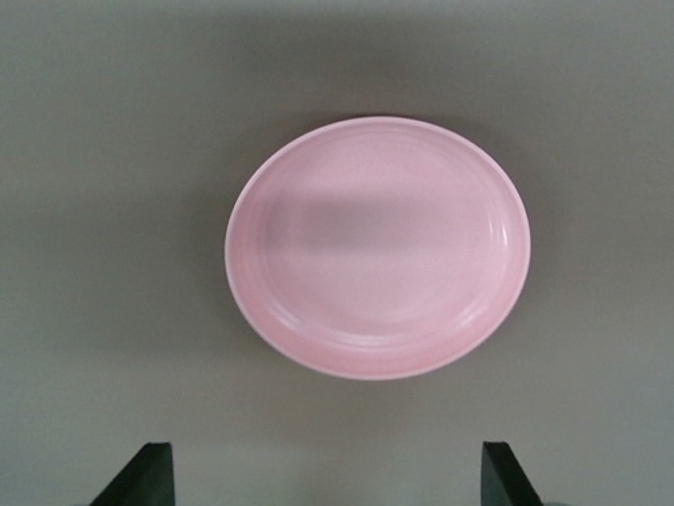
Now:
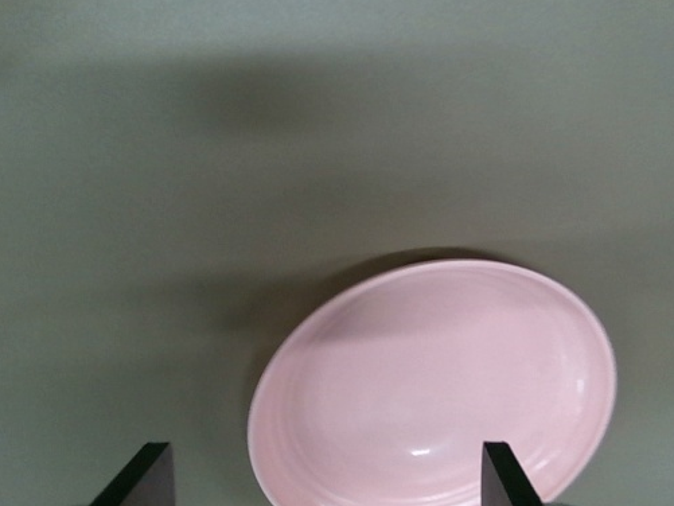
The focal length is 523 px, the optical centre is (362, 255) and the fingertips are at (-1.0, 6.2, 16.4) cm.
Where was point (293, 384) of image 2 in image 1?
[267, 214]
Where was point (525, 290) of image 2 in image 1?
[463, 159]
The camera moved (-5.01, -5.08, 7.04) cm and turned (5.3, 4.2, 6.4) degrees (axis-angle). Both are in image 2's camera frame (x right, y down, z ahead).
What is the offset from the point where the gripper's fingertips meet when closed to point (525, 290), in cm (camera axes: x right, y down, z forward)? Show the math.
Same point in image 1: (463, 159)
Lens distortion: small
Corrected for the turn = (463, 159) rotated by (-5.3, -4.2, -6.4) degrees = (414, 201)
Disparity in x = 414 - 525 = -111 px
Pixels from centre = 414 - 362 = 52 px
Depth = (focal length × move right - pixels from centre × move ahead) / disparity = (523 × (-5.01) - 52 × 7.04) / (-111) = (-2620.23 - 366.08) / (-111) = -2986.31 / (-111) = 26.9 cm
Right of the camera = (x - centre x) × depth / focal length = (525 - 362) × 26.9 / 523 = 8.4 cm
Down from the camera = (y - centre y) × depth / focal length = (290 - 255) × 26.9 / 523 = 1.8 cm
From the fingertips = (right, down, depth) - fingertips = (8.4, 1.8, 26.9) - (-1.0, 6.2, 16.4) = (9.4, -4.4, 10.5) cm
Between the fingers? no
